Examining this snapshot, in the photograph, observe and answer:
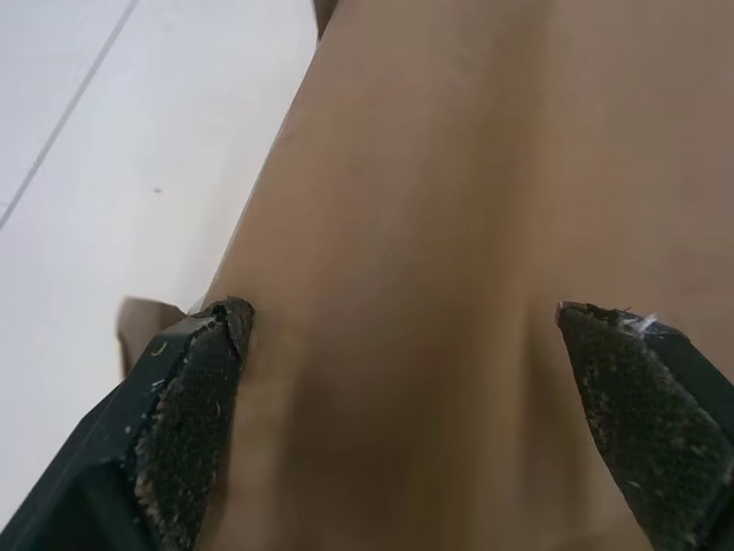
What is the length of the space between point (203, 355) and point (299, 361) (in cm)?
2.8

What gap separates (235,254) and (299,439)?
48 millimetres

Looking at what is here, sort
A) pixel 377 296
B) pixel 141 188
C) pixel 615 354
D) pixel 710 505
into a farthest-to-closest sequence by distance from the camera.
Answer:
pixel 141 188 > pixel 377 296 > pixel 615 354 > pixel 710 505

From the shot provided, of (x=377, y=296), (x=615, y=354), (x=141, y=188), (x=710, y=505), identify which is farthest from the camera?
(x=141, y=188)

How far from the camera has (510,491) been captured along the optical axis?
0.094 meters

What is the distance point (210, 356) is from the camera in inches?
3.25

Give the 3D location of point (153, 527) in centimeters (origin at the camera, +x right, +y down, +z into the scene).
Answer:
(-3.0, 3.5, 6.3)

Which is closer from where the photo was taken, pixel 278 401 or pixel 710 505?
pixel 710 505

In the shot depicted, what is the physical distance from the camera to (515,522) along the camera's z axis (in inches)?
3.63

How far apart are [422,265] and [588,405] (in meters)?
0.049

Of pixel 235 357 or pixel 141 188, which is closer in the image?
pixel 235 357

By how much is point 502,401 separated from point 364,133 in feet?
0.258

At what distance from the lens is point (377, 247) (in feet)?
0.378

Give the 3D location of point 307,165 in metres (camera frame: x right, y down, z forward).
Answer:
(-0.015, -0.029, 0.121)

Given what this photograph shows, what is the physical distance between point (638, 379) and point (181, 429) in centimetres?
7.4

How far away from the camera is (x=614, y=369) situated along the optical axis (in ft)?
0.269

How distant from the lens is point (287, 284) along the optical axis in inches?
4.34

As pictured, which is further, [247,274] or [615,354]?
[247,274]

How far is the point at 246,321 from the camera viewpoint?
0.315ft

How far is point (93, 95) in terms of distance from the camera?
242mm

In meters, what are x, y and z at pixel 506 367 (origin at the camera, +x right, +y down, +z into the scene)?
(0.032, 0.021, 0.104)

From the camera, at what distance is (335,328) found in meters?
0.107
